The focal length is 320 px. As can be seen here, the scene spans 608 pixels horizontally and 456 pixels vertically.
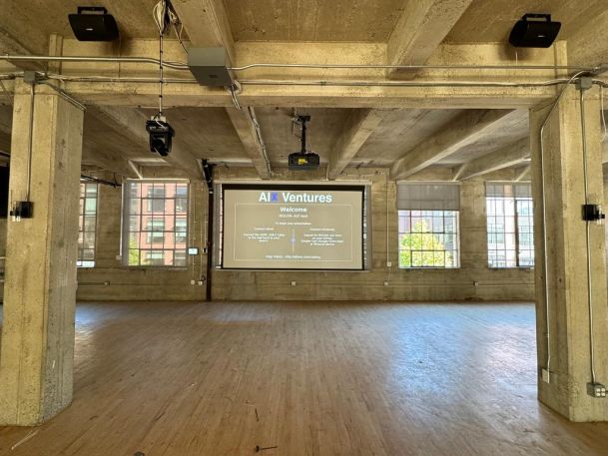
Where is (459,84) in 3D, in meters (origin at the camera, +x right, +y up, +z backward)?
(1.25, 1.15, -2.60)

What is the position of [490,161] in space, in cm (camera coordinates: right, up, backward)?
(367, 131, -636)

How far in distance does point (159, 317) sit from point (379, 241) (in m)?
4.87

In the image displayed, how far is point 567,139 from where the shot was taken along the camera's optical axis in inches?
102

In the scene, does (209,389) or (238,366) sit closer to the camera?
(209,389)

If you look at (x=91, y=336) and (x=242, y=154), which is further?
(x=242, y=154)

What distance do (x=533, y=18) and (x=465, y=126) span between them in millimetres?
2121

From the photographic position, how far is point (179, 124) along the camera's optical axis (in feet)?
15.5

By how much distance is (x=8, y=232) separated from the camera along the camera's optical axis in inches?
96.9

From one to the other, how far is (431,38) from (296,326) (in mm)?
4243

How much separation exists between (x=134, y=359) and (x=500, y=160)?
669cm

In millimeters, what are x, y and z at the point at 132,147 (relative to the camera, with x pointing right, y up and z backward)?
(-3160, 1488, -5957)

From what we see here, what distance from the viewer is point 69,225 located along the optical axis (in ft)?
8.77

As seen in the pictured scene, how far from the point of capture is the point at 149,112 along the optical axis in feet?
14.0

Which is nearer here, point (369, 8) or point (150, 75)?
point (369, 8)

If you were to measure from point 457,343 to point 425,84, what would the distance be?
11.2 ft

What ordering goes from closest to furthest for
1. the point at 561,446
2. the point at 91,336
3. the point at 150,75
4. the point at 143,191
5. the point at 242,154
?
the point at 561,446, the point at 150,75, the point at 91,336, the point at 242,154, the point at 143,191

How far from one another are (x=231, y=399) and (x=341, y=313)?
3.66 metres

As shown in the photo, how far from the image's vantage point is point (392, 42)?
8.13 ft

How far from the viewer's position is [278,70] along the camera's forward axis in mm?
2631

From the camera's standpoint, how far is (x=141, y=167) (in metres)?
7.47

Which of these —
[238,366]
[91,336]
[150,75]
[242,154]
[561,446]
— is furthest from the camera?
[242,154]

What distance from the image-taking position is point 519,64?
2.62 metres
